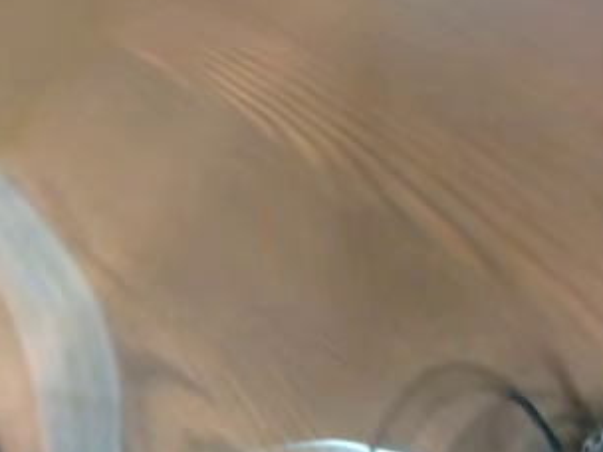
### Depth comparison between the surface at x=389, y=258 and the surface at x=135, y=363: which is farther?
the surface at x=135, y=363

### Depth-wise, which is further back, the surface at x=193, y=183 or the surface at x=528, y=433?
the surface at x=193, y=183

### I want to know how far the surface at x=389, y=258 is from the surface at x=528, y=433.
14.1 cm

### Relative to the camera, is the surface at x=520, y=24 nearer than the surface at x=6, y=385?
yes

### What's the z-distance of the surface at x=137, y=435 from the camera?
47.6 cm

